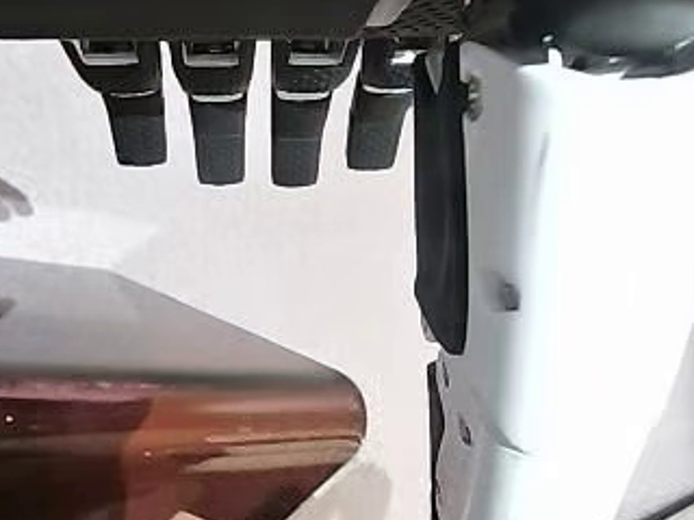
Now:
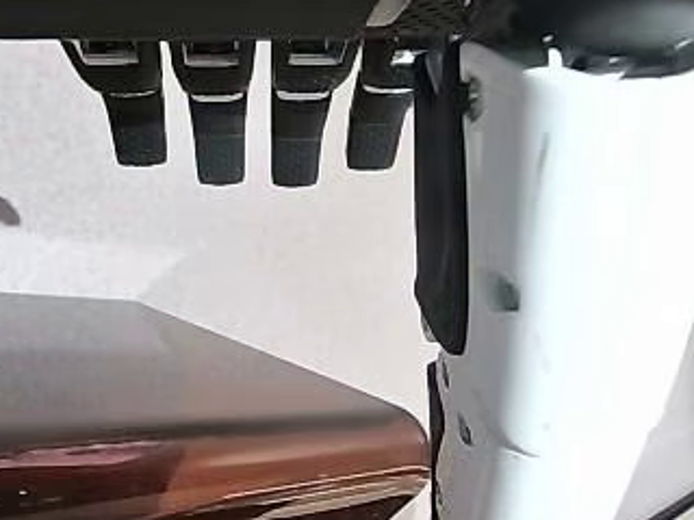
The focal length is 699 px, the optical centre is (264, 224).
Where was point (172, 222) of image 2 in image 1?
[175, 215]
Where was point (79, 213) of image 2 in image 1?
[87, 204]
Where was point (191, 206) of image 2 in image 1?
[194, 206]
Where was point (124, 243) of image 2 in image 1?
[129, 234]
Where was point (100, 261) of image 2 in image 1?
[106, 249]
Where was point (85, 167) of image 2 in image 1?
[94, 161]
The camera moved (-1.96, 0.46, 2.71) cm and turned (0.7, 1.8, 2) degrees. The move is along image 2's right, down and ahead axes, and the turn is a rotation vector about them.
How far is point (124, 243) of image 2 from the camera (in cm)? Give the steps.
Match in image 1: (129, 234)
Lens distortion: small
With the camera's turn undone = (129, 234) rotated by (-0.7, -1.8, -2) degrees = (107, 248)
Parallax in x = 107 − 124 = -17 px
Pixels from centre = 107 − 264 = -157 px
Depth = (focal length × move right − pixels from centre × move ahead) / parallax = (699 × (-1.96) − (-157) × 2.71) / (-17) = (-1370.04 − (-425.47)) / (-17) = -944.57 / (-17) = 55.6 cm
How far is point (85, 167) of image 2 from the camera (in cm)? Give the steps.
Match in image 1: (94, 161)
Lens distortion: small
With the camera's turn undone = (94, 161) rotated by (-0.7, -1.8, -2) degrees = (69, 176)
Parallax in x = 69 − 85 = -16 px
Pixels from centre = 69 − 264 = -195 px
Depth = (focal length × move right − pixels from centre × move ahead) / parallax = (699 × (-1.96) − (-195) × 2.71) / (-16) = (-1370.04 − (-528.45)) / (-16) = -841.59 / (-16) = 52.6 cm
